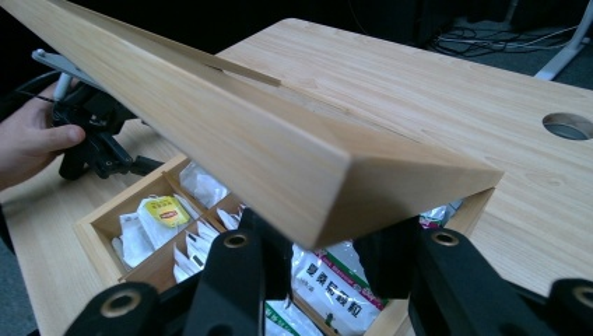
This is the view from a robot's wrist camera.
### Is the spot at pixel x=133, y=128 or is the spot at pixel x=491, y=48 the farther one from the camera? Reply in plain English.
It's the spot at pixel x=491, y=48.

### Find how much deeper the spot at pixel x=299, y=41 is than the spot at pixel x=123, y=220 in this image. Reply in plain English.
Something like 33.4 centimeters.

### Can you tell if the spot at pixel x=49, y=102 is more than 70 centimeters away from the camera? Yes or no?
No

